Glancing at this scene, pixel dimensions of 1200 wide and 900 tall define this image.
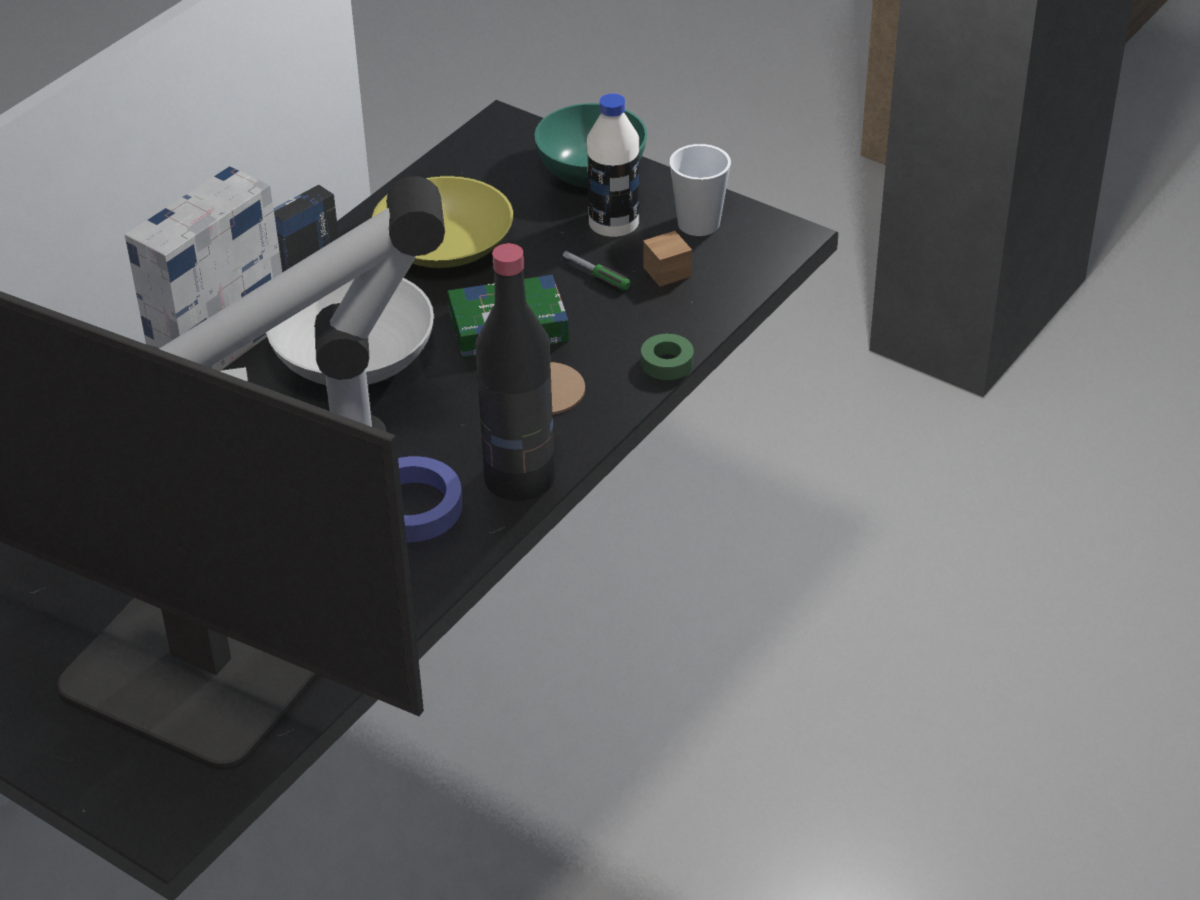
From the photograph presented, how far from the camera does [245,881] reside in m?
2.942

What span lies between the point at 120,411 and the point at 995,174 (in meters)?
1.795

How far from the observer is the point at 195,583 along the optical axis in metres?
2.055

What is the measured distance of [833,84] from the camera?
435.3 cm

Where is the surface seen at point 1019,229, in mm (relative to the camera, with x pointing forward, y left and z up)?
(3468, -659, 346)

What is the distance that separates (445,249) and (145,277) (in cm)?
41.0

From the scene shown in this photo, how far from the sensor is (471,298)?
2556 mm

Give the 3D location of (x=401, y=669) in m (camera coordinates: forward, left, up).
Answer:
(1.975, 0.177, -0.196)

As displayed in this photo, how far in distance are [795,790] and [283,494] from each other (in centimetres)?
133.7

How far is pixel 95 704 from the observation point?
2132mm

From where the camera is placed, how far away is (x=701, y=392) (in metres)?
3.669

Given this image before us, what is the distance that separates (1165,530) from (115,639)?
5.979ft

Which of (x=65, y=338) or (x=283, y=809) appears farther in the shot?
(x=283, y=809)

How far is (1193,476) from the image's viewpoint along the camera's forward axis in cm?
350.2

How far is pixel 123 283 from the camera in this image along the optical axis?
9.290ft

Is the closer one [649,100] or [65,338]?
[65,338]

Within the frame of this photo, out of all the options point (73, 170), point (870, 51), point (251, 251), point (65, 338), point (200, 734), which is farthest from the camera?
point (870, 51)
